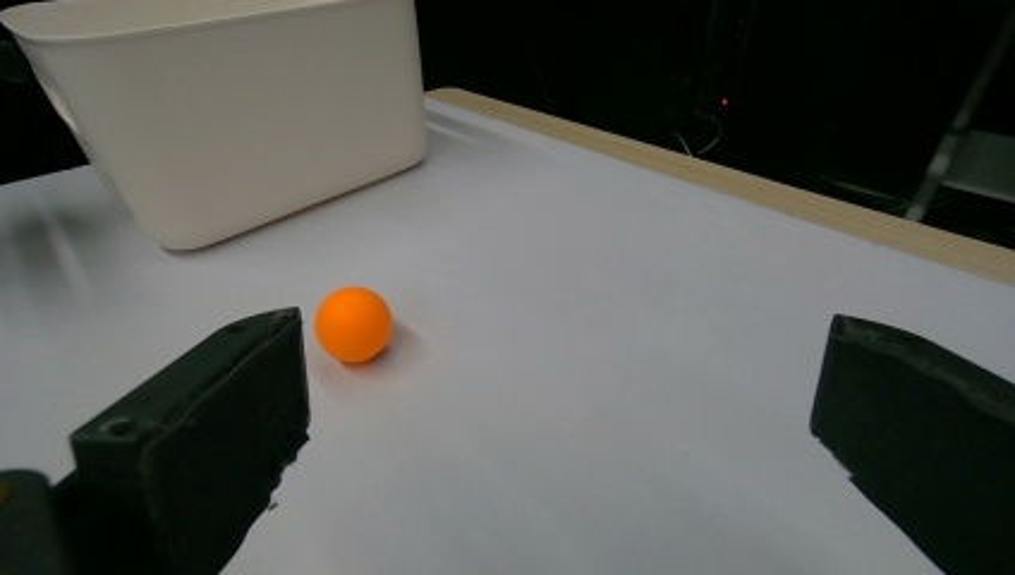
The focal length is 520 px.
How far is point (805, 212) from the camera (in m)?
0.405
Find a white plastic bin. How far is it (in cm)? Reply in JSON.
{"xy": [238, 104], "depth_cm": 34.7}
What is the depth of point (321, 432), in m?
0.248
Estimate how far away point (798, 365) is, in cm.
26.0
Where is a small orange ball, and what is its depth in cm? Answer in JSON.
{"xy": [353, 324], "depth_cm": 26.3}
